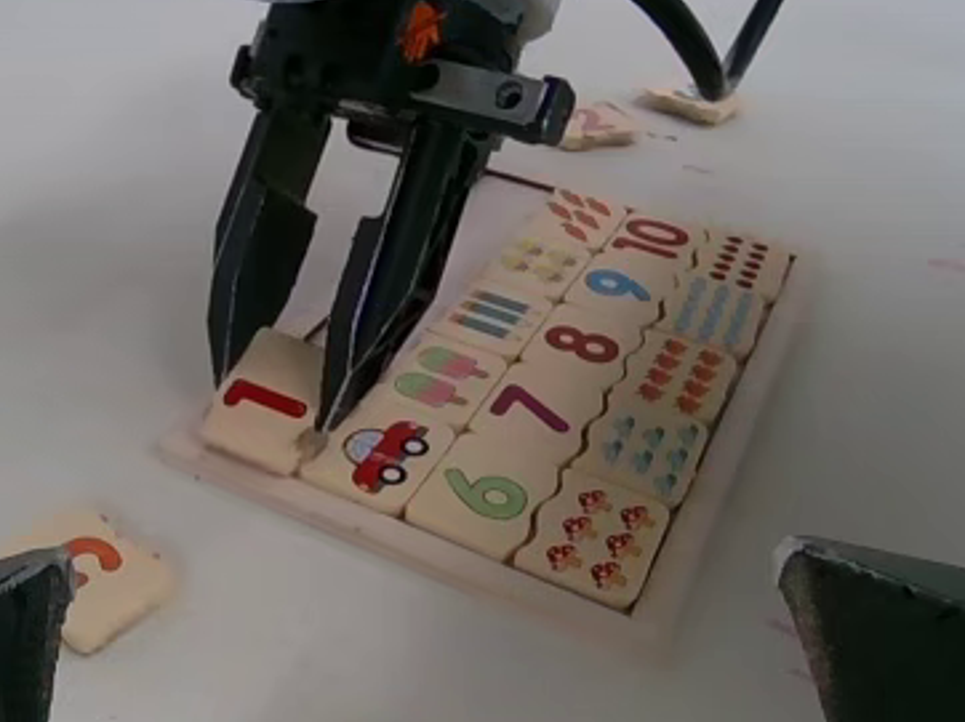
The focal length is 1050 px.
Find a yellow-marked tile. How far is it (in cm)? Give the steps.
Pixel: (486, 486)
Opposite edges: (438, 467), (531, 520)
Span in the image = √((531 - 438)² + (520 - 467)²) = 107 px
Real span ≈ 2.6 cm
Depth = focal length × real span / span in the image = 1050 × 2.6 / 107 = 25.5 cm
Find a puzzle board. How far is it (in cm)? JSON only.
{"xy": [529, 291], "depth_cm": 32.3}
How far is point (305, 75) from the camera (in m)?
0.233
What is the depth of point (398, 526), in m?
0.246
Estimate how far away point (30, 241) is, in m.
0.340
